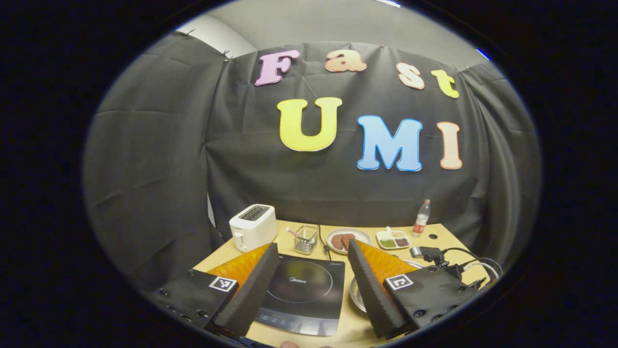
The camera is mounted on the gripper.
Not the pixel distance, the real one: how far is the cooktop located at column 301, row 290 from the spot at column 254, row 147 in inches? Say it as you would aloud. -> Thirty-two inches
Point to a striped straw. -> Not in view
how far behind the spot at column 403, row 252, depth-wise, is the spot at column 395, row 123 in inches? Say it as you would aloud. -> Seven inches
